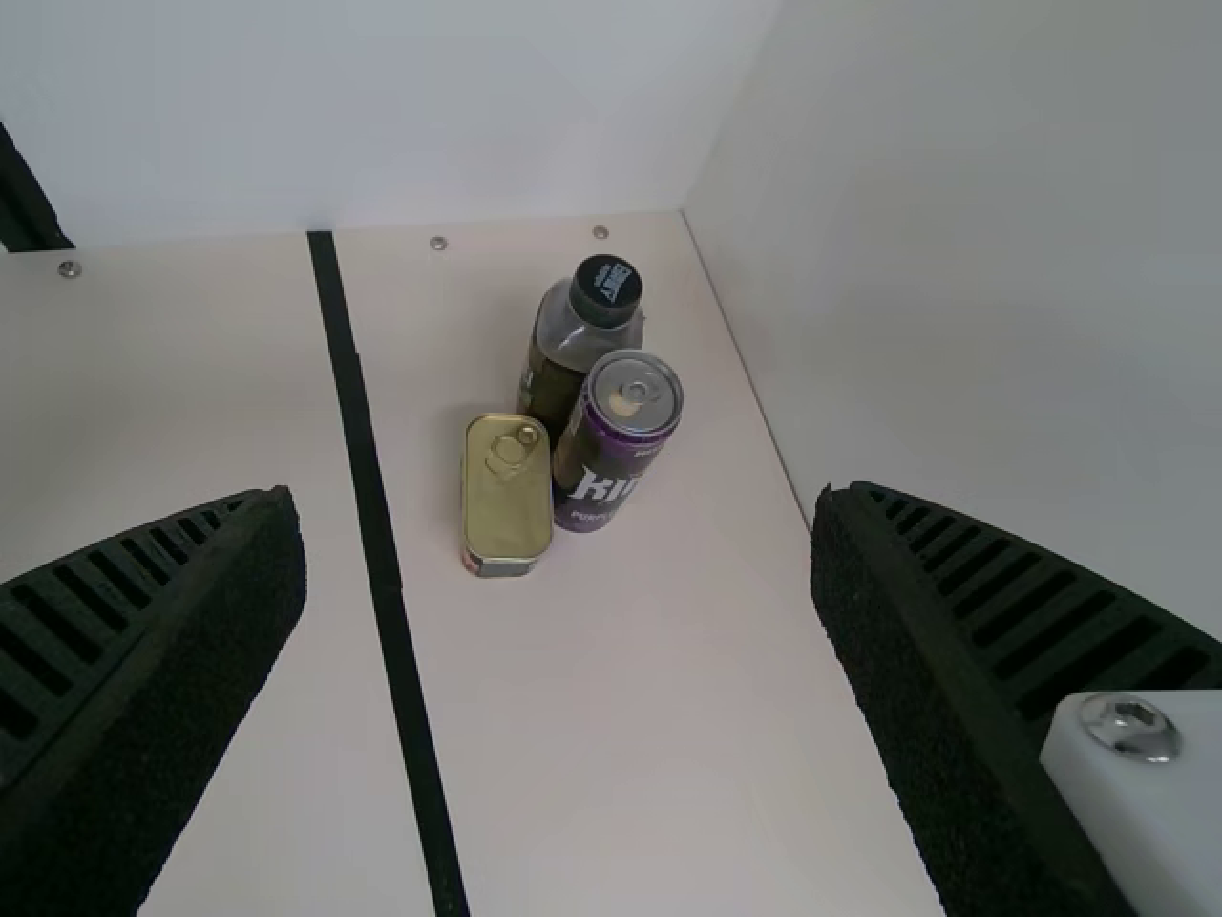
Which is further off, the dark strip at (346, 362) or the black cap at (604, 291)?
dark strip
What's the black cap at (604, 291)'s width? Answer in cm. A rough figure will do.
4
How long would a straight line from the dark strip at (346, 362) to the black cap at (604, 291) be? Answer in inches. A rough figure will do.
9
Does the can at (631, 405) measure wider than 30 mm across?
yes
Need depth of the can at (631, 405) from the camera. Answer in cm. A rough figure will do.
41
